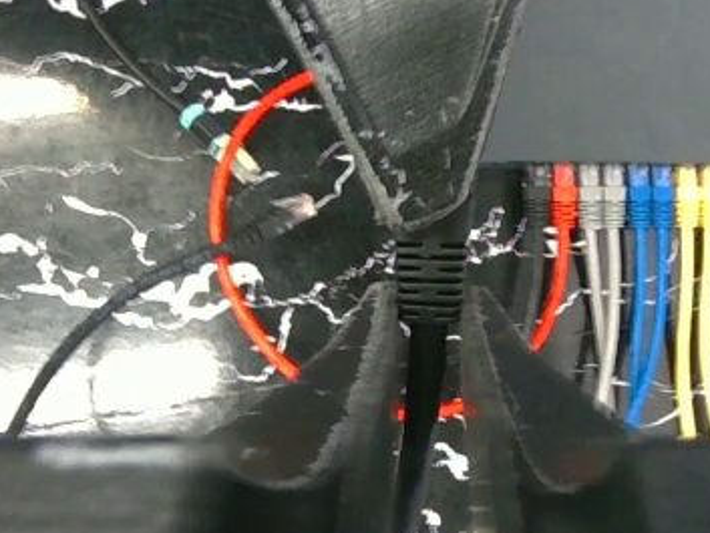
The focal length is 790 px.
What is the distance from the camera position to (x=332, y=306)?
40.6 centimetres

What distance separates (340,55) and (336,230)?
0.969 ft

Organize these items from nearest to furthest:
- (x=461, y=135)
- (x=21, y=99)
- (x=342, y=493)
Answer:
(x=342, y=493) < (x=461, y=135) < (x=21, y=99)

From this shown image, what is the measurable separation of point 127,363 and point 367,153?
0.302 meters

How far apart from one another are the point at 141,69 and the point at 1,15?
0.070 meters

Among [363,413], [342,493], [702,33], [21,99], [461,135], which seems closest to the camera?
[342,493]

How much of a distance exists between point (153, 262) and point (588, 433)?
0.338m

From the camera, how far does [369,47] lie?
111 mm

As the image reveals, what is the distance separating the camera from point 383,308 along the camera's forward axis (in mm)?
130

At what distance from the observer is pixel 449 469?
412 mm

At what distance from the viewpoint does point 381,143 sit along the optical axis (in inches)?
4.58

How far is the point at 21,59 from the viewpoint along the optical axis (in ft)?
1.272

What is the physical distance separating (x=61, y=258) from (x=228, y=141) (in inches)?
3.76

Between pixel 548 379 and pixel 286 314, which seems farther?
pixel 286 314

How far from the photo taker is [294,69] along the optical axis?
40.5cm

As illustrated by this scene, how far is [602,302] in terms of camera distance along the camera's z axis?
1.382 ft

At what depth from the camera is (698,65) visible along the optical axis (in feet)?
1.352

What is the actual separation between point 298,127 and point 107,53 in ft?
0.326

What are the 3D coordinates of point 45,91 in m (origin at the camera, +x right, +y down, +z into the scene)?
(-0.148, -0.085, 0.389)

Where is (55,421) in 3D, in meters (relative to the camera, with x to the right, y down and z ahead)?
(-0.138, 0.071, 0.387)

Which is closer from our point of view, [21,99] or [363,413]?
[363,413]

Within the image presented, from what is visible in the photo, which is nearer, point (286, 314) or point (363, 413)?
point (363, 413)

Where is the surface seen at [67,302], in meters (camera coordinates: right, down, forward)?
(-0.134, 0.016, 0.389)
